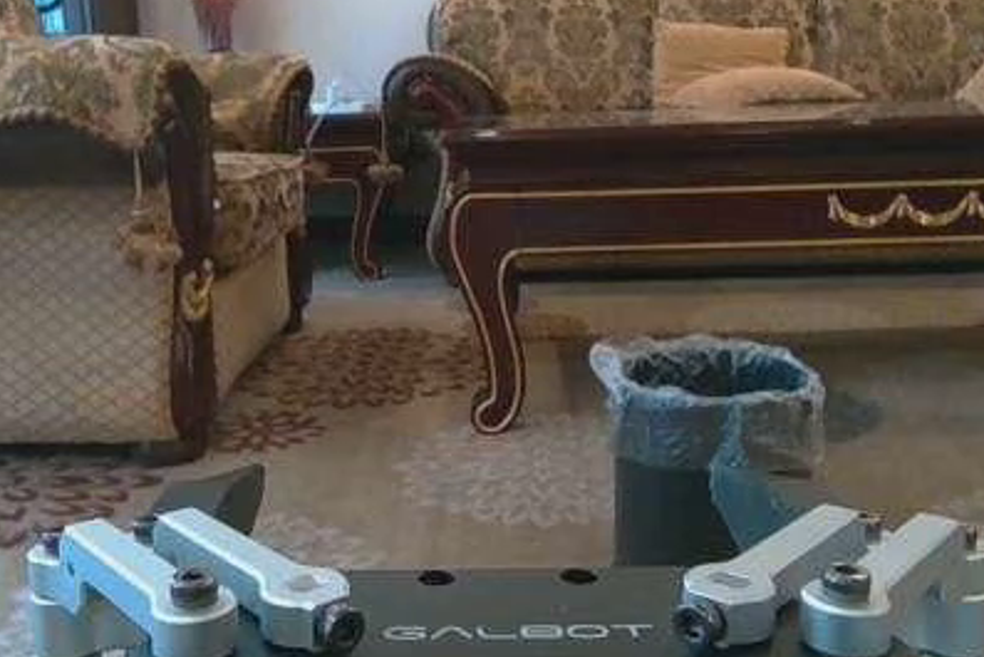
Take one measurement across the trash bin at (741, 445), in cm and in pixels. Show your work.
Physical span ≈ 21.5 cm
Opposite edges: (615, 456), (820, 439)
Apparent span = sqrt((820 - 615)^2 + (456 - 439)^2) = 206 px
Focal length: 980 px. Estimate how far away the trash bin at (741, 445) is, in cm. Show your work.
Distance = focal length * physical span / apparent span = 980 * 21.5 / 206 = 102.3 cm
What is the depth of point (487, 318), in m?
1.648
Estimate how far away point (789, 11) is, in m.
3.291
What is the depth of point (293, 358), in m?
2.185
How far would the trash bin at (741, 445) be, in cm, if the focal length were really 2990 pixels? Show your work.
Distance = focal length * physical span / apparent span = 2990 * 21.5 / 206 = 312.1 cm
